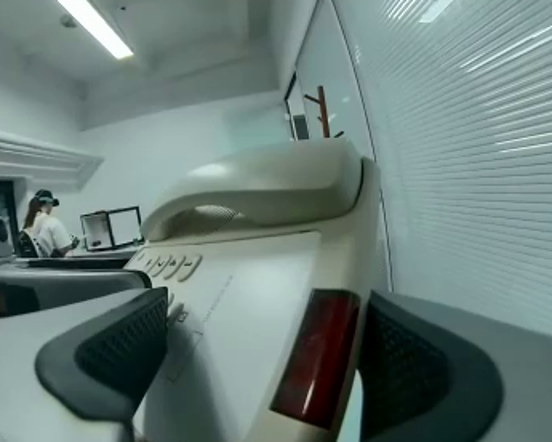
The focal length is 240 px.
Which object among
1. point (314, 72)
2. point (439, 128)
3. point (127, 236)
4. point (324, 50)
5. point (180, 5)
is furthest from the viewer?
point (127, 236)

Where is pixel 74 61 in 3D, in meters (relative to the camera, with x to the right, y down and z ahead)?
(-2.644, -1.968, 2.104)

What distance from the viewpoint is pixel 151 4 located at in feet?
5.591

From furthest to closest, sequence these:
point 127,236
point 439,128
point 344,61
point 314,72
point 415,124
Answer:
point 127,236
point 314,72
point 344,61
point 415,124
point 439,128

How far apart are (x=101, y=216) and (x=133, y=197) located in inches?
20.69

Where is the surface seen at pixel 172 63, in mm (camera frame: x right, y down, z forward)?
(-1456, -2162, 2730)

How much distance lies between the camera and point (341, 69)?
1211mm

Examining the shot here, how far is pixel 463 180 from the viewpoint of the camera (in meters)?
0.657

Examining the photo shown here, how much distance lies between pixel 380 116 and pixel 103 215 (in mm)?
3034

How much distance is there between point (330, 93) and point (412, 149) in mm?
852

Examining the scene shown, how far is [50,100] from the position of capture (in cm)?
210.4

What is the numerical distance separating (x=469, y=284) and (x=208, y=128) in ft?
9.891

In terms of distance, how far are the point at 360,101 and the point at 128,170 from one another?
9.946 ft

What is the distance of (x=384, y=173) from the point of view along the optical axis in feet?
3.603

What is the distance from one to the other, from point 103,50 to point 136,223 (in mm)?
2295

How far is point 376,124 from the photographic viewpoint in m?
1.049

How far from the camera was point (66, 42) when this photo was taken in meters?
1.733

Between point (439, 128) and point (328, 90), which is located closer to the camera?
point (439, 128)

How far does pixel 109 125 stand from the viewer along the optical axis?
2801mm

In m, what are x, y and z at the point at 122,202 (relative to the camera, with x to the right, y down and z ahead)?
(-2.094, -0.192, 2.949)

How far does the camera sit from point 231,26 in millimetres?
2451

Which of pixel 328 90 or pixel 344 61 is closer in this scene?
pixel 344 61

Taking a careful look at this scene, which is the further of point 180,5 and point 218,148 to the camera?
point 218,148
